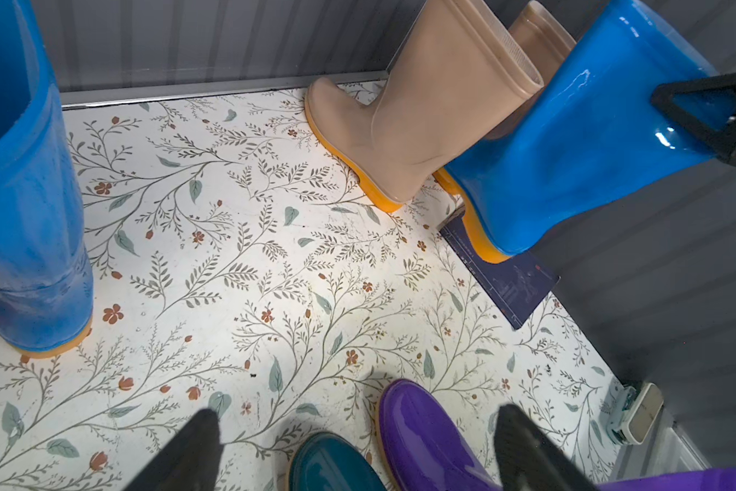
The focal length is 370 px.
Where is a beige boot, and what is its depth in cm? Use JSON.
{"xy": [462, 77], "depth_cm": 40.7}
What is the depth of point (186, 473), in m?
0.077
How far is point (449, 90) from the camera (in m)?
0.423
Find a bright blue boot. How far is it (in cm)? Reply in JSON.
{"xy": [594, 143], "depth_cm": 38.0}
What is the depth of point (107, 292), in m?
0.342
